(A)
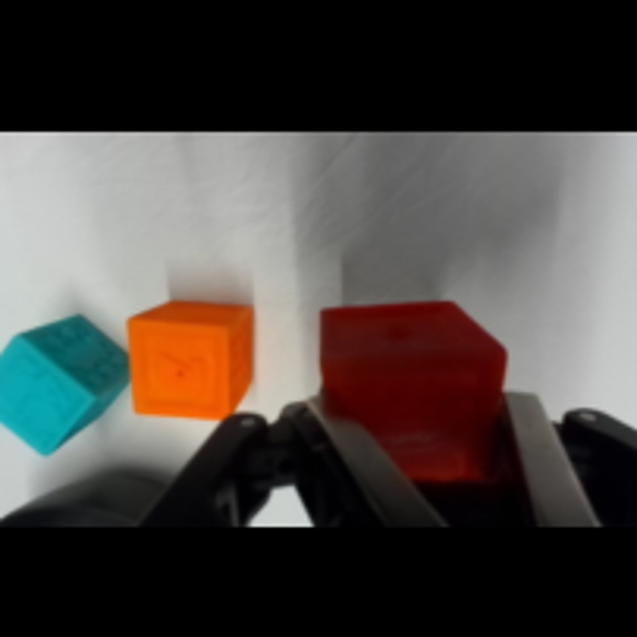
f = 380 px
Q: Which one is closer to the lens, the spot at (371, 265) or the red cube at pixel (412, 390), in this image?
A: The red cube at pixel (412, 390).
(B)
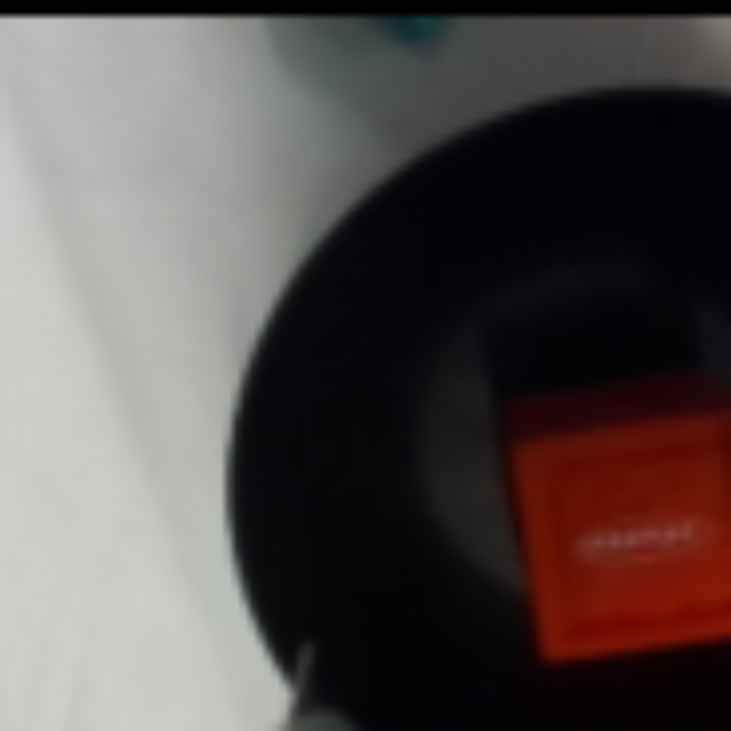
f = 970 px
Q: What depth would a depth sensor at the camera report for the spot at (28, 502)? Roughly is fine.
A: 0.28 m.
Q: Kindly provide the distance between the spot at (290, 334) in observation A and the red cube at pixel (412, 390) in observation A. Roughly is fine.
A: 0.14 m.
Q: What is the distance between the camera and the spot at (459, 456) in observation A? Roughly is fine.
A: 0.11 m.
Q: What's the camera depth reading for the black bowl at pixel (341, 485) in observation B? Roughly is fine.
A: 0.25 m.
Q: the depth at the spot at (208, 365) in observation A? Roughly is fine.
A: 0.20 m.
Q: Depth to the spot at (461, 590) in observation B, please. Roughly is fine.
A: 0.27 m.
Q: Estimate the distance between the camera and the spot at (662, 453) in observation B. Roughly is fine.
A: 0.21 m.
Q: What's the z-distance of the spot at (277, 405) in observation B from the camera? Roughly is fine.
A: 0.22 m.
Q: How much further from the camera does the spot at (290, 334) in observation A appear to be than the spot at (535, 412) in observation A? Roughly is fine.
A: 0.14 m.
